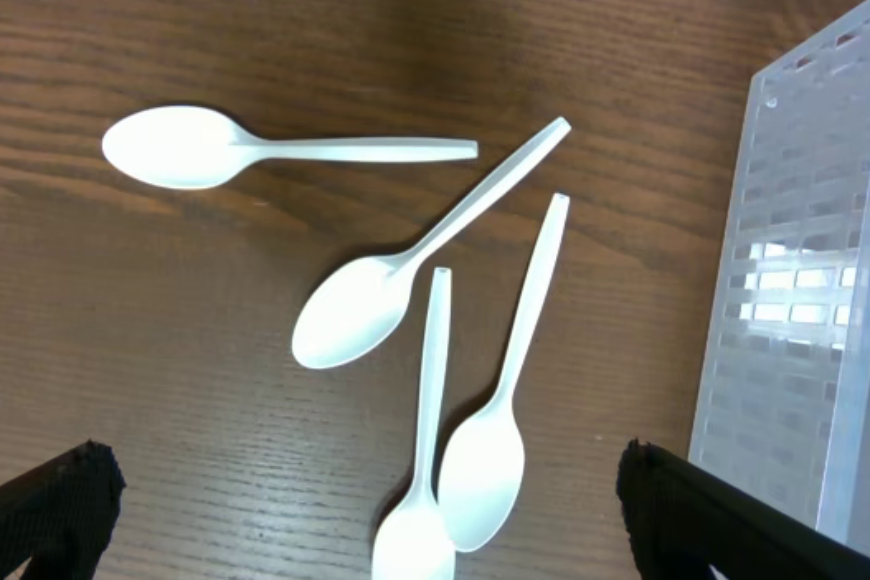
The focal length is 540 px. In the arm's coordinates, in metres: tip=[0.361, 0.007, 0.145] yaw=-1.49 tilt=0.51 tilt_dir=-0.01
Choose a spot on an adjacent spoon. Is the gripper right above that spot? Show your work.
Adjacent spoon: pixel (482, 465)
Where the gripper would land: (345, 371)
Offset right in the picture ≈ 0.064 m
Offset up in the picture ≈ -0.041 m
Picture right, in the arm's axes = (cos(yaw), sin(yaw)) = (cos(-1.49), sin(-1.49)) = (0.081, -0.997)
Picture up, in the arm's axes = (-sin(yaw), cos(yaw)) = (0.997, 0.081)
Move = offset right · picture right + offset up · picture up = 0.064 · (0.081, -0.997) + (-0.041) · (0.997, 0.081) = (-0.036, -0.067) m
Target = tip + move = (0.361, 0.007) + (-0.036, -0.067) = (0.325, -0.060) m
Distance to move = √((-0.036)² + (-0.067)²) = 0.076 m
Lined up (within 0.02 m)? 0.076 ≥ 0.02, so no
